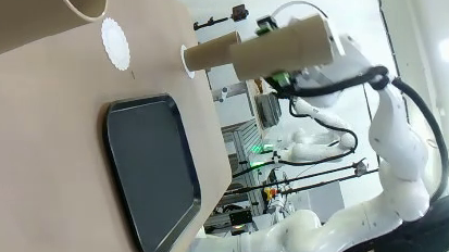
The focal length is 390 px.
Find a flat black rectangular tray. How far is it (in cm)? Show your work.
Location: (152, 176)
Edge pixels: (133, 100), (174, 242)
Apparent size = √((174 - 133)² + (242 - 100)²) = 148 px
Actual size ≈ 26.2 cm
Distance = focal length × actual size / apparent size = 390 × 26.2 / 148 = 69.0 cm
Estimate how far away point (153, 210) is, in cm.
65.4
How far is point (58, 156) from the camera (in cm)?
43.9
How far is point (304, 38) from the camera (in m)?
0.601
